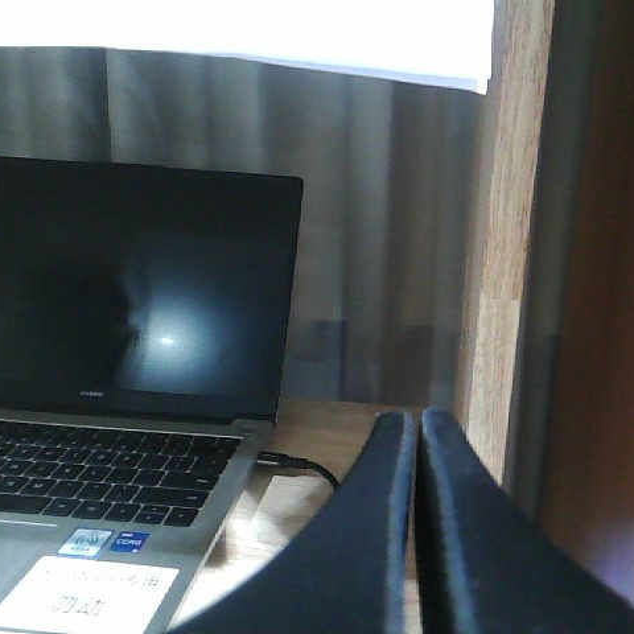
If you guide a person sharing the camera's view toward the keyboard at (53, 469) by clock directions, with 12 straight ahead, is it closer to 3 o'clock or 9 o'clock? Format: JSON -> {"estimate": "9 o'clock"}
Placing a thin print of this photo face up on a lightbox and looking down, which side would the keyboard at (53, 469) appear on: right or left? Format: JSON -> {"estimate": "left"}
